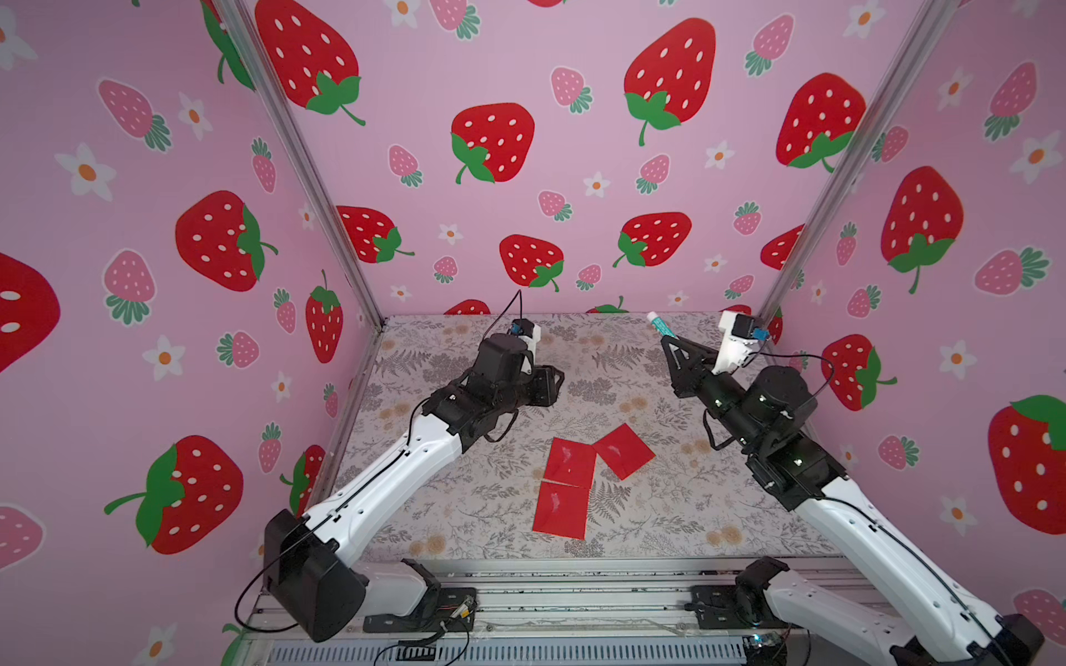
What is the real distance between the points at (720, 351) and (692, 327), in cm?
68.7
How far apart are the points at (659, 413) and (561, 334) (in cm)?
36.7
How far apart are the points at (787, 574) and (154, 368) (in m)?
0.996
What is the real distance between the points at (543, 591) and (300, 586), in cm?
50.8
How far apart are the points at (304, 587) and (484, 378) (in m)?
0.299
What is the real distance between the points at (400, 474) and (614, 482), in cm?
57.1
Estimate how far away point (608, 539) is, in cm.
84.0
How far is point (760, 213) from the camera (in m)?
1.014
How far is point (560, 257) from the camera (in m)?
1.107
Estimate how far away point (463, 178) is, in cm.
94.7
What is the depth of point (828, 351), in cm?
99.3
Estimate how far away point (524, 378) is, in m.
0.660
